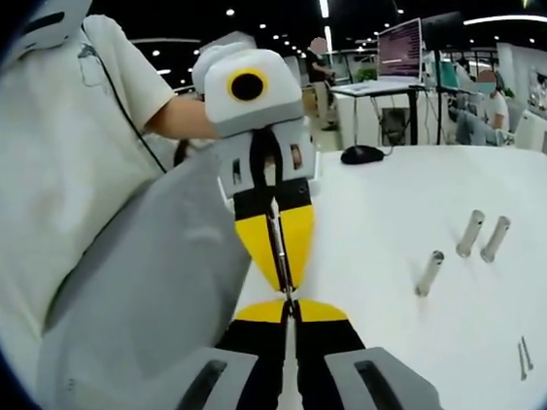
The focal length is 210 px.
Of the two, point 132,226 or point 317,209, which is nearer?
point 132,226

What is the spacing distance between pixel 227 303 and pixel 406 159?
0.49 metres

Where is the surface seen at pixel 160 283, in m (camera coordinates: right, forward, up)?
(-0.131, 0.200, -0.089)

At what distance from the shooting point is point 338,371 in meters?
0.04

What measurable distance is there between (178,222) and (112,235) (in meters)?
0.09

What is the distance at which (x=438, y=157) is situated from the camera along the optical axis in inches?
15.47

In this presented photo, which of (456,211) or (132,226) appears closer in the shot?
(132,226)

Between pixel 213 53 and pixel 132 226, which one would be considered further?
pixel 132 226

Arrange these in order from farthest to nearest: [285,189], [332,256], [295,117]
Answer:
[332,256] > [295,117] > [285,189]

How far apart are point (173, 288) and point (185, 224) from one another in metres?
0.09

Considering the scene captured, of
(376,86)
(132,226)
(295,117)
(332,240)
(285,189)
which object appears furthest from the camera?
(376,86)

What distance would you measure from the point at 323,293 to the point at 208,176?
0.24 metres

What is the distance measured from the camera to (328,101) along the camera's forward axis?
3225 mm

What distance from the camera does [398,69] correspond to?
0.52 m

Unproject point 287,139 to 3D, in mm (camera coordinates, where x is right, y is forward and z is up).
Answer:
(10, 151, 50)

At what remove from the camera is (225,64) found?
11.8 centimetres

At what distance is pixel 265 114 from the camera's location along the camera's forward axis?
0.15m

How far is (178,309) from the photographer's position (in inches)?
7.92

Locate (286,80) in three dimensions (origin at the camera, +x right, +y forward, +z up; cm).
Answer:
(0.8, 12.6, 8.8)

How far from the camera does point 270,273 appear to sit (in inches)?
4.29

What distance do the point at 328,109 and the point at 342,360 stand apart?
383.6 cm

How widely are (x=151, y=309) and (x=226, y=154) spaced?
0.18 meters

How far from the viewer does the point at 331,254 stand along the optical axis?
0.857ft
